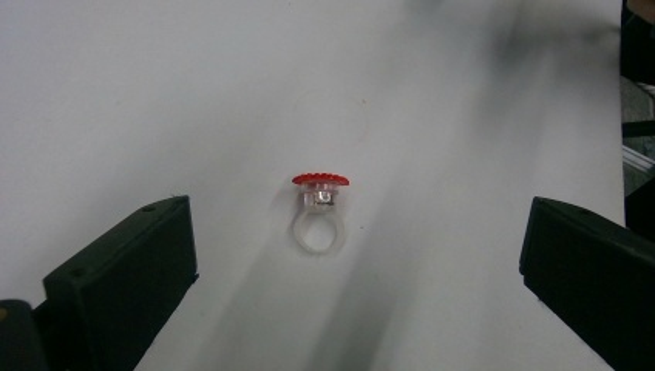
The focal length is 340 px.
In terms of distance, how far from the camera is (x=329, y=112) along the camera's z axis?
18.3 centimetres

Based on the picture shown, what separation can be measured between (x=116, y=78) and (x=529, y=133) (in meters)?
0.234

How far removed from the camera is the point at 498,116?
0.206 metres

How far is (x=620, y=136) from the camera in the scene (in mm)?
217

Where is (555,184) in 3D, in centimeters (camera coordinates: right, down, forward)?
(13.0, -0.1, 19.0)

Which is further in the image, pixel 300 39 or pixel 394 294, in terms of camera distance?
pixel 300 39

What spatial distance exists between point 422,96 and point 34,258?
20.1 cm

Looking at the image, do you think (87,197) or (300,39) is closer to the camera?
(87,197)

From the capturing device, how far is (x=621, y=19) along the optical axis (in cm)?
29.9

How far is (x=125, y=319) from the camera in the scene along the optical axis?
0.203 feet

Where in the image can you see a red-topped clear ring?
(319, 209)

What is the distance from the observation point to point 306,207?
15.1 centimetres

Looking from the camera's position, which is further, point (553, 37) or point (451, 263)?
point (553, 37)

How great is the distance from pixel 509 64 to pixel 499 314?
0.170 m

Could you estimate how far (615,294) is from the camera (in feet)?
0.212

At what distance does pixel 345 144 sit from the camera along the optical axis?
0.576 ft

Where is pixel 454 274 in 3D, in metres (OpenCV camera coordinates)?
(0.059, 0.041, 0.155)

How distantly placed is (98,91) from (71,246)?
7.8 centimetres
